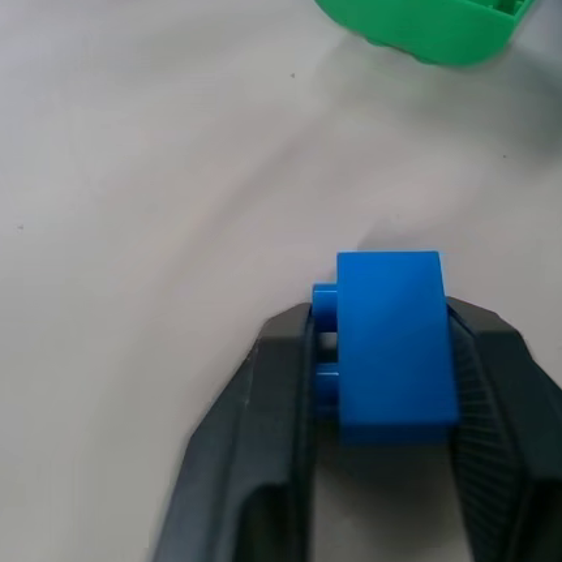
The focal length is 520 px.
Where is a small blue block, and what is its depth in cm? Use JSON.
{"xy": [387, 347], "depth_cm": 8.2}
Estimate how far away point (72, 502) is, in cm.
8.5
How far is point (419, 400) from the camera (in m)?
0.078
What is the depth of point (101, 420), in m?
0.093
